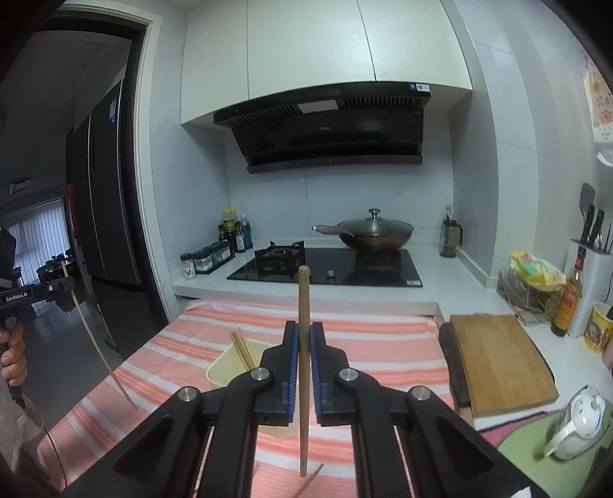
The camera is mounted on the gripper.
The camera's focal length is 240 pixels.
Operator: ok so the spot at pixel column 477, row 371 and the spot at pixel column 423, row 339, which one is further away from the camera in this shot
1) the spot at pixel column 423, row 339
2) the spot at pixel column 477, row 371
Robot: 1) the spot at pixel column 423, row 339
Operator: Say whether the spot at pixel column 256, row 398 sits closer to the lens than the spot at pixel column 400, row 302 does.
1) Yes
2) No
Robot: 1) Yes
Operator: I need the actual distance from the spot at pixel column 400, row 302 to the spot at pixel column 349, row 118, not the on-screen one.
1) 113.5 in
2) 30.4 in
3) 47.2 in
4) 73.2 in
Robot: 2) 30.4 in
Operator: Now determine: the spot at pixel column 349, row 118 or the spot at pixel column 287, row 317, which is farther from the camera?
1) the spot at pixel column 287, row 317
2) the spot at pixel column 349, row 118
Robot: 2) the spot at pixel column 349, row 118
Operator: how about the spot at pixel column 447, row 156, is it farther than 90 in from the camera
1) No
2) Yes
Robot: 1) No
